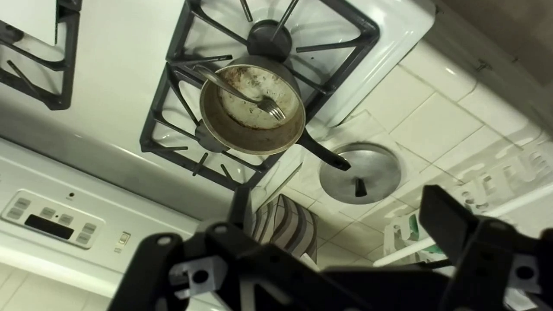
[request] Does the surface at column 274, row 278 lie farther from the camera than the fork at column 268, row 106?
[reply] no
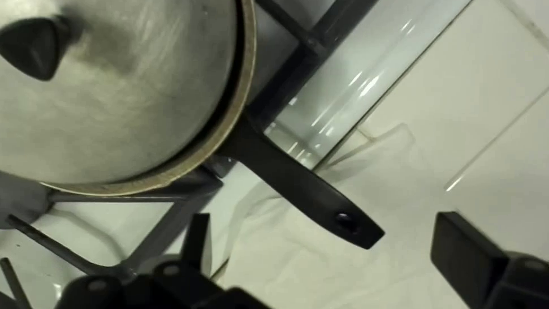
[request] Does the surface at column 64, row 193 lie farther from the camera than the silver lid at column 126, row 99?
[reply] yes
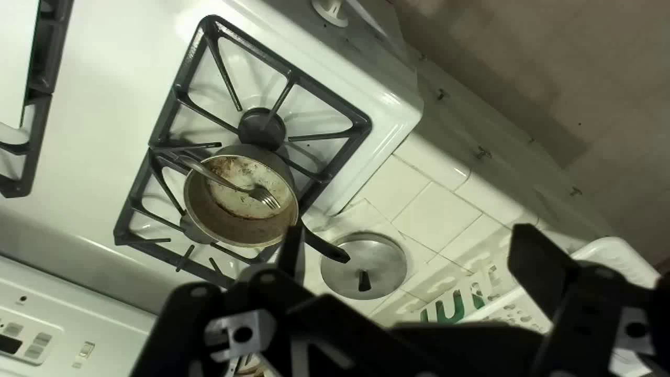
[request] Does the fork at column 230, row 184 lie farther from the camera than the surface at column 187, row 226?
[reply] no
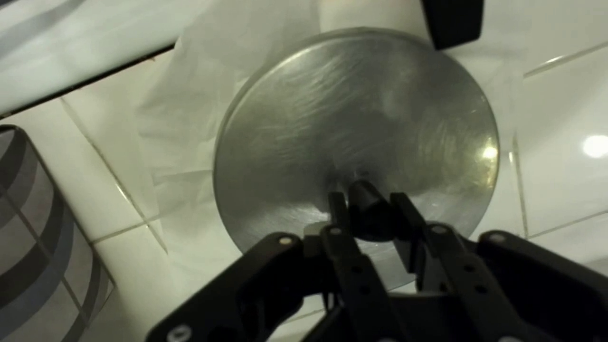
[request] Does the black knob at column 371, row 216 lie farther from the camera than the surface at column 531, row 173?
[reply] no
